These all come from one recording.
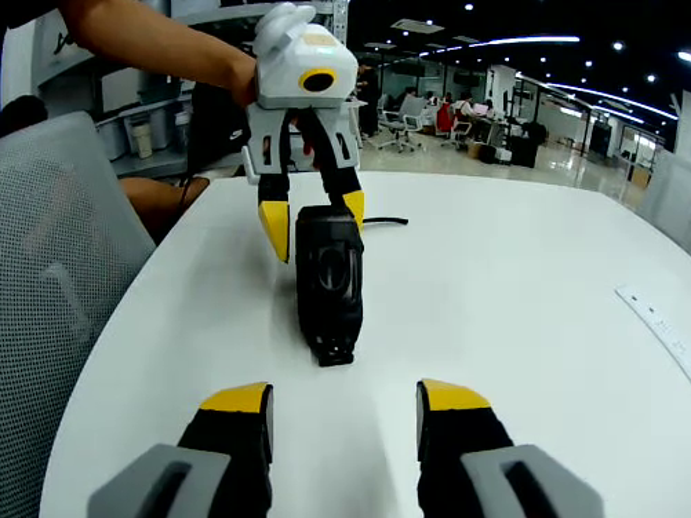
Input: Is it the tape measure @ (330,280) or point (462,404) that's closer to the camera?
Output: Point (462,404).
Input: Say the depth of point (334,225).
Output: ~18.9 centimeters.
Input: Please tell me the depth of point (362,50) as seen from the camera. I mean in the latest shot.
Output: ~500.4 centimeters.
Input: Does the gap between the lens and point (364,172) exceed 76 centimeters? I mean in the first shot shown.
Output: Nope.
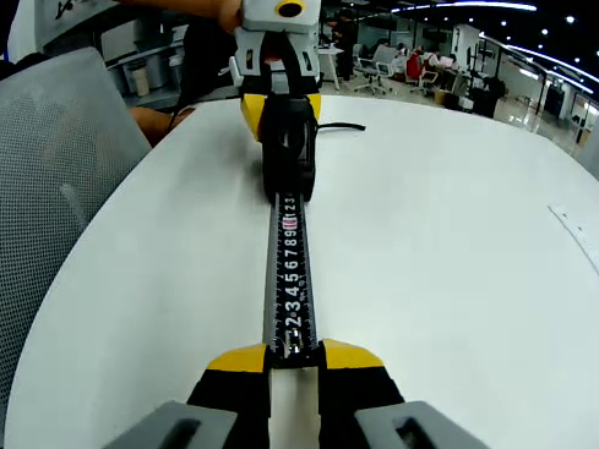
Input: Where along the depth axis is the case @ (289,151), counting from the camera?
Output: ~20.0 centimeters.
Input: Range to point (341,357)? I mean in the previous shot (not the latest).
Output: ~19.2 centimeters.
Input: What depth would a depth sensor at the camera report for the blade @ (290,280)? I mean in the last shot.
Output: ~15.1 centimeters.
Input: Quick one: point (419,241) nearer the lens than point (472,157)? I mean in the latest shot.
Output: Yep.
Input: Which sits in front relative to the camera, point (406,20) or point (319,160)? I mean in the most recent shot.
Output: Point (319,160).
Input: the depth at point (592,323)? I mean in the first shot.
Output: ~21.7 centimeters.
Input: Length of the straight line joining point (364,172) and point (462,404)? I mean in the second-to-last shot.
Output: ~54.7 centimeters.
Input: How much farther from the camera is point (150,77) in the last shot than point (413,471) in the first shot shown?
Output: 93.3 centimeters.
